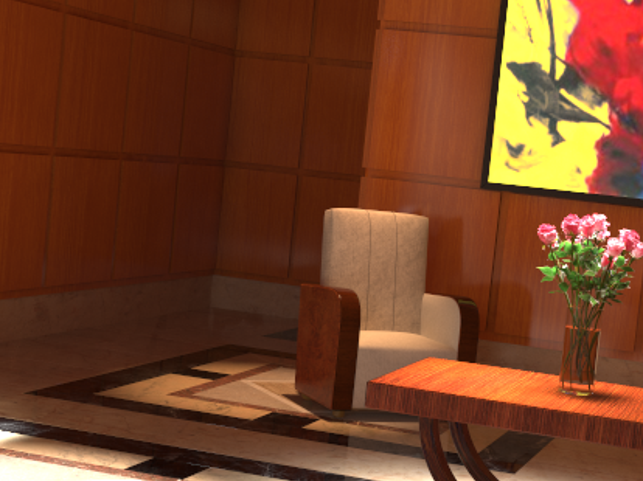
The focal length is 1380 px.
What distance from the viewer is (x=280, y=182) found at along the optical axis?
10057 mm

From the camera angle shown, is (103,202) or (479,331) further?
(103,202)

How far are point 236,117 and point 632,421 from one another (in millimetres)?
6474

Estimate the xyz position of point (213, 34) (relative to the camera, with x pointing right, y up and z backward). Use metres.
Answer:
(-0.74, 1.43, -9.77)

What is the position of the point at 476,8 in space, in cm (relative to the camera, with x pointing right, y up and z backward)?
(82, 123, -730)

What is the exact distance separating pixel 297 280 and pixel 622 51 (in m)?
3.74

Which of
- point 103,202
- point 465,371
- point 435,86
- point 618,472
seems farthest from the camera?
point 103,202

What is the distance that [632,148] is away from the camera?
6.97m

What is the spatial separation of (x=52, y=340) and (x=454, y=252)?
2382mm

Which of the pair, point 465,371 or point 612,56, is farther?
point 612,56

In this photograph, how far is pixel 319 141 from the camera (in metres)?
9.94

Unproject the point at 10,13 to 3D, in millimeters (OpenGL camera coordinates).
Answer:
(-1617, 1185, -7446)

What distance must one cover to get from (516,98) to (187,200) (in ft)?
10.5

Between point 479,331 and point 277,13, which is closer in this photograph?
point 479,331

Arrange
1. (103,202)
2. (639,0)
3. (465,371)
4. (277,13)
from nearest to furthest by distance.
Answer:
1. (465,371)
2. (639,0)
3. (103,202)
4. (277,13)

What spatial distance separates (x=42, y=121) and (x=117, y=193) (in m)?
1.00

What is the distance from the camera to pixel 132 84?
8.77 metres

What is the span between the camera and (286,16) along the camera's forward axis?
10002mm

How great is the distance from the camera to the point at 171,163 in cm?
939

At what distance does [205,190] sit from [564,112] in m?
3.55

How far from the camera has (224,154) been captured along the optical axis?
10.2m

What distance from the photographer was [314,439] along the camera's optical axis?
593 cm

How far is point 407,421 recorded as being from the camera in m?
6.54
